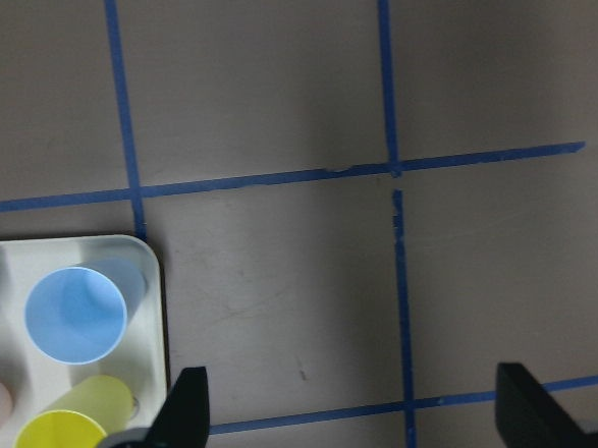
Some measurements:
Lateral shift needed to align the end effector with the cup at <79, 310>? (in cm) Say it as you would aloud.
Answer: Left by twenty-two centimetres
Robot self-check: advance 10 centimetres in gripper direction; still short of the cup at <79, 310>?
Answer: Yep
